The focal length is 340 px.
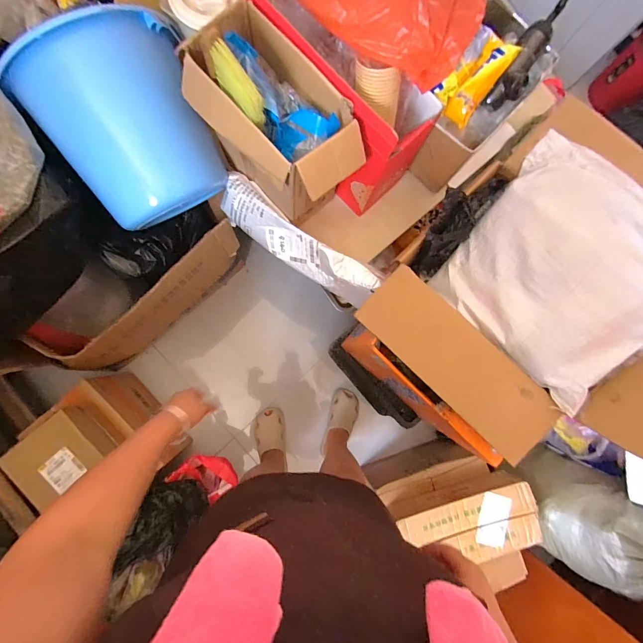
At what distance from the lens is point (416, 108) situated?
0.597 meters

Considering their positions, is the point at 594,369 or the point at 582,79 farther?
the point at 582,79

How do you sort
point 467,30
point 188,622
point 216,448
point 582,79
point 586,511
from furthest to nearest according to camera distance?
point 582,79, point 216,448, point 586,511, point 467,30, point 188,622

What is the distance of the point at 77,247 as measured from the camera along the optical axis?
0.719 metres

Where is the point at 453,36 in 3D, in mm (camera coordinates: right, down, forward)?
(201, -434, 524)

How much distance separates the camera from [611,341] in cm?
54.9

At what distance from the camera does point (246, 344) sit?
193.2cm

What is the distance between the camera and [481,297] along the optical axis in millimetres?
640

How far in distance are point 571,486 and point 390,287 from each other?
3.030 feet

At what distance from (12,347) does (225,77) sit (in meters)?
0.648

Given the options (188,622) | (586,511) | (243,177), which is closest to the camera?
(188,622)

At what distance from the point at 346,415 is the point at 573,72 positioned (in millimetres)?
1727

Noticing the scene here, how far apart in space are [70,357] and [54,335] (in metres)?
0.058

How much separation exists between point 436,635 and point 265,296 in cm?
168.3

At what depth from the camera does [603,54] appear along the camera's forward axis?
1.368 m

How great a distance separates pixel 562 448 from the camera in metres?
1.174

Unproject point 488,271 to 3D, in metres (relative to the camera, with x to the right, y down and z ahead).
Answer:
(0.307, -0.092, 0.631)

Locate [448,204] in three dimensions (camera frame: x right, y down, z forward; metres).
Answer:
(0.231, -0.214, 0.630)

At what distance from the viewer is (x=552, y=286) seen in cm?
57.3

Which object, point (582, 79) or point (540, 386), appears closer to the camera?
point (540, 386)

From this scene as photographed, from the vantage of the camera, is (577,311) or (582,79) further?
(582,79)

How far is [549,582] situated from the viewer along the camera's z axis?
110.8cm

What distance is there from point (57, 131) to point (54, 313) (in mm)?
358
